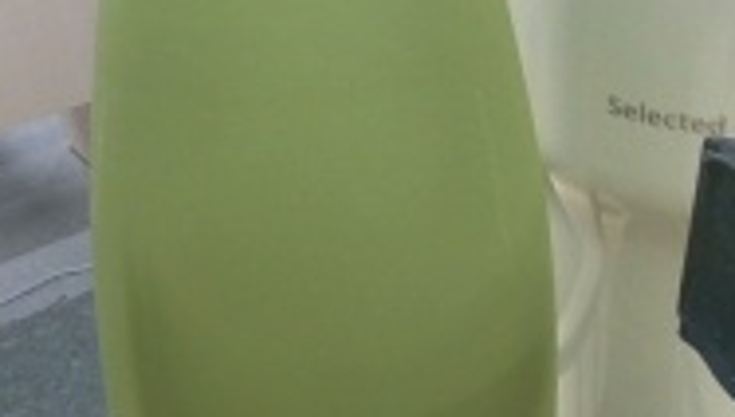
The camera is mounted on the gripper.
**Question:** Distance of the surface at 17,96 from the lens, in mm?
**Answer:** about 1418 millimeters

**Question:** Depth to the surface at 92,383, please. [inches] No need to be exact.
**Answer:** about 54 inches

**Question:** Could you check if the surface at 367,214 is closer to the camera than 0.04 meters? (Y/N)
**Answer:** N

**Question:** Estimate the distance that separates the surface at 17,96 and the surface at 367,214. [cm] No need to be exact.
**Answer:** about 147 centimeters

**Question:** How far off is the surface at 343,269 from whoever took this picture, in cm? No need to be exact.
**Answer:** about 10 centimeters

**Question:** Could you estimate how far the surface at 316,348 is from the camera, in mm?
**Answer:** about 98 millimeters

